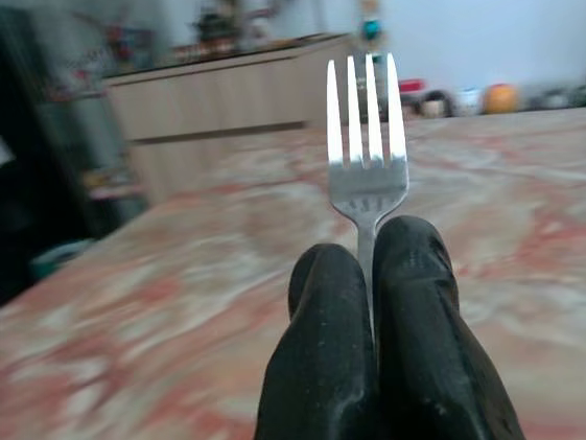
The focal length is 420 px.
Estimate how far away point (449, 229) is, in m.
0.425
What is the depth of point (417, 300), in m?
0.072
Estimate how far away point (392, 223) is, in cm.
10.0
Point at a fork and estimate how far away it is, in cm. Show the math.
Location: (368, 188)
Edges: (330, 200), (404, 196)
Size in the image = √((404 - 330)² + (200 - 196)²) = 74 px
Physical size ≈ 2.1 cm
Depth = focal length · physical size / size in the image = 420 · 2.1 / 74 = 11.9 cm
